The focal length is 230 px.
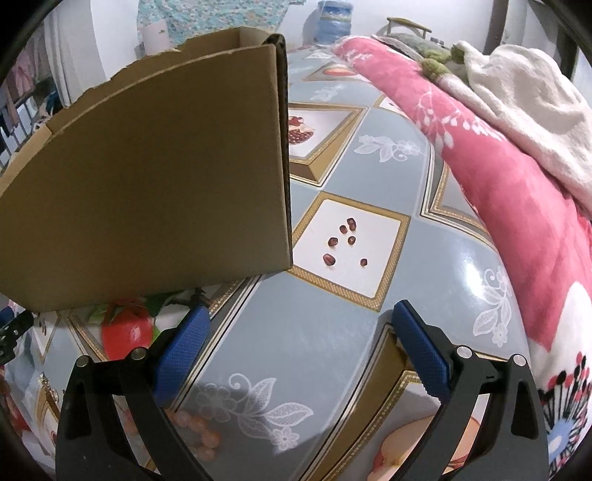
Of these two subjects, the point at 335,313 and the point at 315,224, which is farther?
the point at 315,224

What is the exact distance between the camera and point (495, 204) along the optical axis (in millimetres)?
126

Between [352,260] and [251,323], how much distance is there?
0.205 ft

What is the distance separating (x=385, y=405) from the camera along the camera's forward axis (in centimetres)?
8.0

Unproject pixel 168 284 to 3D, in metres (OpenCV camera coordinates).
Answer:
(-0.070, 0.022, 0.103)

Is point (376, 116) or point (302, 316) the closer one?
point (302, 316)

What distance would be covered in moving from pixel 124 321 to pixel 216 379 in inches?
2.83

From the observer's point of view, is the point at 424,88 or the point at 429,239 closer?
the point at 429,239

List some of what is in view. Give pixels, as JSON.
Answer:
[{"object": "pink flowered blanket", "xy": [500, 178]}, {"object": "white towel", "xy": [525, 96]}]

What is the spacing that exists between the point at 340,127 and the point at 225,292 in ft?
0.56

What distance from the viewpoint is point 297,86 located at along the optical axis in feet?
0.86

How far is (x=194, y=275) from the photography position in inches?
3.99

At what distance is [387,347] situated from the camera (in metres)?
0.10

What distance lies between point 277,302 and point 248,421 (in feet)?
0.21

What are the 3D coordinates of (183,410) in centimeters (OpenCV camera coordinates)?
(-5.9, 8.4, 7.9)

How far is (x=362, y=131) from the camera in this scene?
182mm

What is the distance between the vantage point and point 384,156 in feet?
0.53

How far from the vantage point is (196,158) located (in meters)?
0.05
